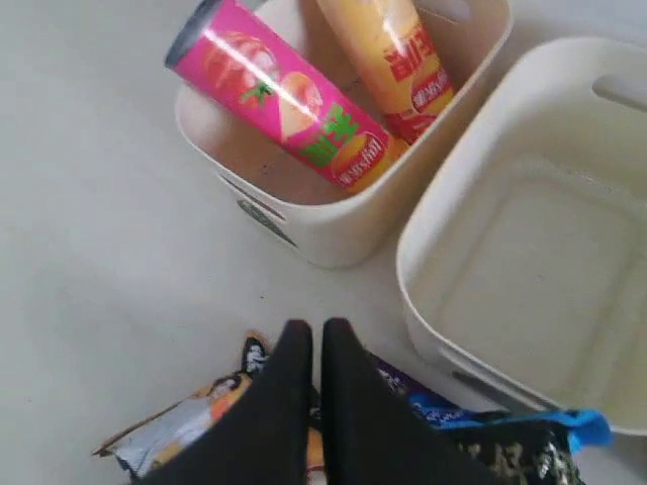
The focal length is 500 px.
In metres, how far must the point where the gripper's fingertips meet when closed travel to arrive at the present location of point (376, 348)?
0.30

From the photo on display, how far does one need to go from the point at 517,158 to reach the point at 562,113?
57 mm

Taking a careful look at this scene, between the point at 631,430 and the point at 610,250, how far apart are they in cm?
19.8

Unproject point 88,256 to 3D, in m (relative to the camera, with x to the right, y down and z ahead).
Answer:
(-0.224, 0.033, 0.485)

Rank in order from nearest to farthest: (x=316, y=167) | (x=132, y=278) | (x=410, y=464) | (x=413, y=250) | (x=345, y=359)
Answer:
(x=410, y=464), (x=345, y=359), (x=413, y=250), (x=316, y=167), (x=132, y=278)

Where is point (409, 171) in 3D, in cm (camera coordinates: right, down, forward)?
(6.1, -3.5, 34.2)

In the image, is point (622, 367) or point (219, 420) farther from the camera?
point (622, 367)

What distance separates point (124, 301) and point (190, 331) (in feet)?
0.24

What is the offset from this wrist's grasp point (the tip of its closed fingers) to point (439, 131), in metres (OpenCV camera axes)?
(0.080, -0.093, 0.218)

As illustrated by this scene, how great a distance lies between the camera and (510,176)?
45.1 cm

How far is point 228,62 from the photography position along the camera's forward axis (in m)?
0.35

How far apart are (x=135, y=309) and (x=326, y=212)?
22.6 centimetres

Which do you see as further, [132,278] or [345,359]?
[132,278]

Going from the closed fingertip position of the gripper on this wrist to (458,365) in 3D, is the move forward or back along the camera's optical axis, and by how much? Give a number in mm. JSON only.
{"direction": "forward", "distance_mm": 198}

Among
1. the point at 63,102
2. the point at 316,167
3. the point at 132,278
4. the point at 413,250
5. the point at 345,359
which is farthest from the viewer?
the point at 63,102

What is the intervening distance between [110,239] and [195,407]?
215mm

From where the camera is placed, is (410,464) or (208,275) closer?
(410,464)

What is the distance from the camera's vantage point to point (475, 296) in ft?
1.34

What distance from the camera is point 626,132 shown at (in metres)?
0.40

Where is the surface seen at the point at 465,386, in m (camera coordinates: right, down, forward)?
(0.111, 0.126, 0.385)

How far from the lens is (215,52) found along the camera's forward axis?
34.1 cm

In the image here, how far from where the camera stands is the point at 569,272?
0.41 m

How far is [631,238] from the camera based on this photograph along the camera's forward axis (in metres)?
0.41

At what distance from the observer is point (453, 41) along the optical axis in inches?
16.93

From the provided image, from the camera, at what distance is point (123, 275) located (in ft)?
1.54

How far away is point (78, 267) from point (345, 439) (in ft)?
1.55

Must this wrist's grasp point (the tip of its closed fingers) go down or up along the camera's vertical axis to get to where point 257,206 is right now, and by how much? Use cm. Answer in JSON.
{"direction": "up", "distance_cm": 4.3}
